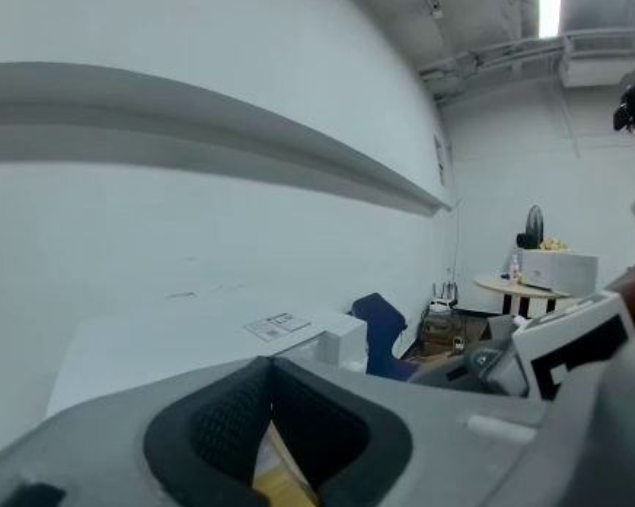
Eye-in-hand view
> Okay, the spot at (x=356, y=325) versus the spot at (x=305, y=297): which one's closer to the camera? Answer in a sentence.
When the spot at (x=356, y=325) and the spot at (x=305, y=297) are compared by distance to the camera, the closer is the spot at (x=356, y=325).
> Camera distance of the spot at (x=313, y=316)? Answer in a sentence.
In this image, the depth of the spot at (x=313, y=316) is roughly 37.4 centimetres.
> I need to know which is nearer the camera, the spot at (x=364, y=155) or the spot at (x=383, y=287). Answer in a sentence.
For the spot at (x=364, y=155) versus the spot at (x=383, y=287), closer to the camera is the spot at (x=364, y=155).
> Tell me the distance between the camera and the spot at (x=211, y=257). Answer in a sentence.
In camera coordinates, the spot at (x=211, y=257) has a depth of 57.5 centimetres.
> Quick sanity check: the spot at (x=385, y=99) more than 300 centimetres out from the camera?
no
